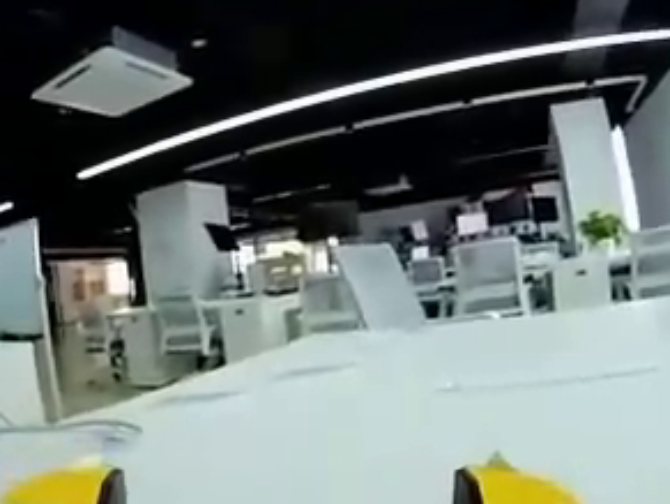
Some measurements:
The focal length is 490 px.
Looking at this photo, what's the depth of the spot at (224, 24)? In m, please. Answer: 3.16 m.
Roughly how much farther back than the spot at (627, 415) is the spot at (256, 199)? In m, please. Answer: 5.16 m.
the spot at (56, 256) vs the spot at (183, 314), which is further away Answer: The spot at (56, 256).
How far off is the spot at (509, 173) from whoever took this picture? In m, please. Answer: 5.51 m.
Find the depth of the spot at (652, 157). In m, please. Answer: 4.71 m.
